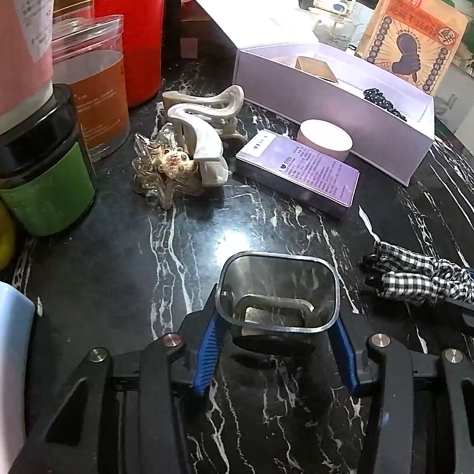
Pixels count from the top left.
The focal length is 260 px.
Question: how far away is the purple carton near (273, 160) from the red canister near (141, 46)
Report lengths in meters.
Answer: Roughly 0.179 m.

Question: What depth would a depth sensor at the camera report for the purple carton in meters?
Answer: The purple carton sits about 0.185 m away.

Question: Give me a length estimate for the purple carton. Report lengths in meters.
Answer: around 0.090 m

